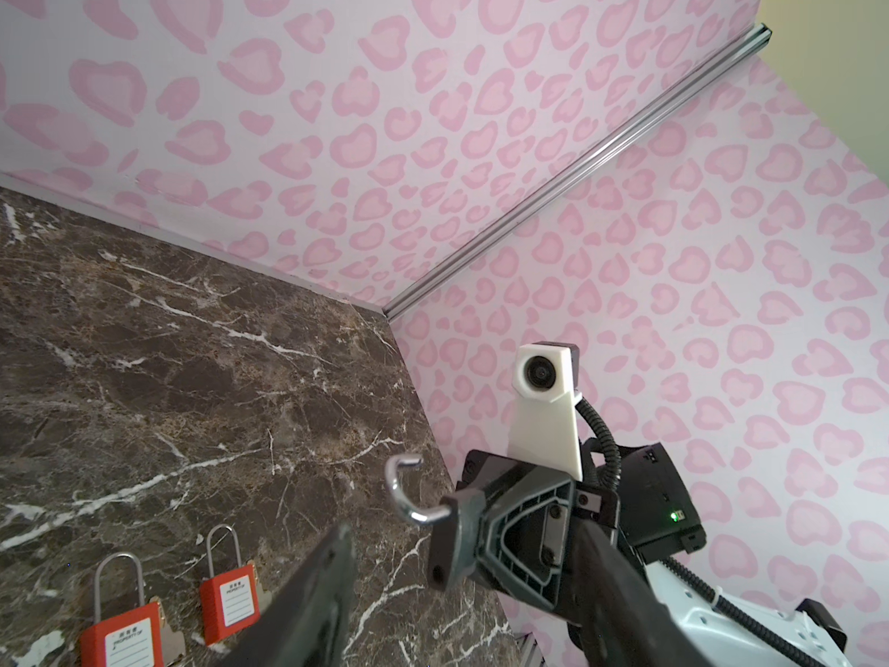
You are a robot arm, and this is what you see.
> Sliding the camera sideways to centre the marble, which way should it move, right or left?
left
> With scissors working down from the picture's top, which of the marble or the red padlock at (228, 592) do they reach first?
the marble
> If the camera had to face the marble squarely, which way would it rotate, right or left?
left
